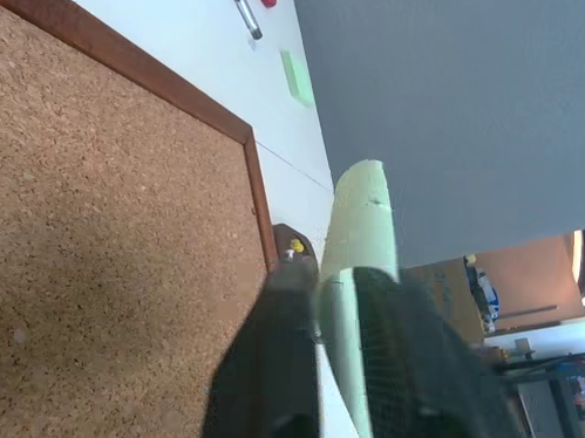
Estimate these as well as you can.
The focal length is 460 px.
**How far is the spot at pixel (570, 13) from where the picture was taken (cm)? Format: JSON**
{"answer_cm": 61.9}

**I'm checking: the spot at pixel (298, 283) further than 20 centimeters from the camera? Format: JSON**
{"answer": false}

**Please verify whether the lens is less than 4.8 centimeters from the spot at pixel (24, 361). Format: JSON**
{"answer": false}

**Verify: the spot at pixel (369, 26) has smaller depth from the camera than the spot at pixel (80, 228). Format: JSON**
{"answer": false}

**What is the distance between the camera and the spot at pixel (29, 124) (cm)? Format: JSON**
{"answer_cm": 13.6}

